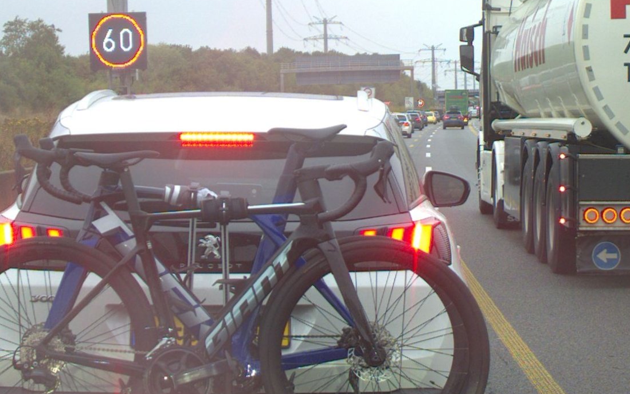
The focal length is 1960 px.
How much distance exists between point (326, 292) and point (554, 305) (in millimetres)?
9736

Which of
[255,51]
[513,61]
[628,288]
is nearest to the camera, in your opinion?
[255,51]

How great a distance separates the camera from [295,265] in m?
5.76

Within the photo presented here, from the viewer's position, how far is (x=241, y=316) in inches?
248

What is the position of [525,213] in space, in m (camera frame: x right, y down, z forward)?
(2.60, 0.21, 24.26)

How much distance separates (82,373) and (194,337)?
2.15 feet

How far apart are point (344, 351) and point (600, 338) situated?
751 centimetres

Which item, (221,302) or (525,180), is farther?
(525,180)

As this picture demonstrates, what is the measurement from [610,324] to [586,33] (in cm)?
324

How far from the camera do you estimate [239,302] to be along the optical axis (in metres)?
6.32

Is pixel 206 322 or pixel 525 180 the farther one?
pixel 525 180

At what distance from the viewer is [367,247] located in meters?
6.31

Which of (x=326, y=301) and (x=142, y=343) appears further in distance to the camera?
(x=142, y=343)

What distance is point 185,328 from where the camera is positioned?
232 inches

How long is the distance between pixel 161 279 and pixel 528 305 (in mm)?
9627

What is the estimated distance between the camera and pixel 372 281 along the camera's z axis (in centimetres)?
589

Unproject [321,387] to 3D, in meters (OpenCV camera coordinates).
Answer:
(0.02, 0.60, 6.24)

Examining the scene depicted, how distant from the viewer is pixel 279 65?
5663mm

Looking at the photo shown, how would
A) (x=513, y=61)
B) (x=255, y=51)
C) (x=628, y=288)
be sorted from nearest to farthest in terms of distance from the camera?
1. (x=255, y=51)
2. (x=628, y=288)
3. (x=513, y=61)

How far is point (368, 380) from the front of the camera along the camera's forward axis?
19.2 feet

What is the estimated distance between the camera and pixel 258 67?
592 cm

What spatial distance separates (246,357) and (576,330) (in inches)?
307

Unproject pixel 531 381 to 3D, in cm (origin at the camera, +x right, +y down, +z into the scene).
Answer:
(121, 102, 1097)
